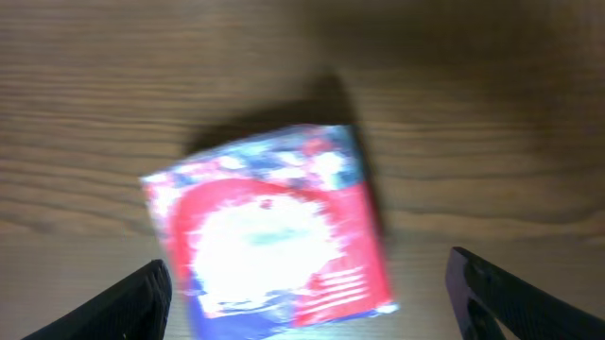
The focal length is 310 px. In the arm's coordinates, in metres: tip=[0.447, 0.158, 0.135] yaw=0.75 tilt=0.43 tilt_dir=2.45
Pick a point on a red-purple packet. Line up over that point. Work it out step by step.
Red-purple packet: at (261, 211)
Going straight down, the gripper lands at: (308, 228)
Error right in the image ≈ -0.027 m
Error up in the image ≈ 0.010 m
Image right, in the arm's axes = (cos(yaw), sin(yaw)) = (cos(0.75), sin(0.75)) = (0.732, 0.682)
Image up, in the arm's axes = (-sin(yaw), cos(yaw)) = (-0.682, 0.732)
Move = error right · image right + error up · image up = -0.027 · (0.732, 0.682) + 0.010 · (-0.682, 0.732) = (-0.027, -0.011) m
Goal = tip + move = (0.447, 0.158) + (-0.027, -0.011) = (0.420, 0.147) m
Distance to move = √((-0.027)² + (-0.011)²) = 0.029 m
Already lined up (within 0.02 m)? 0.029 ≥ 0.02, so no
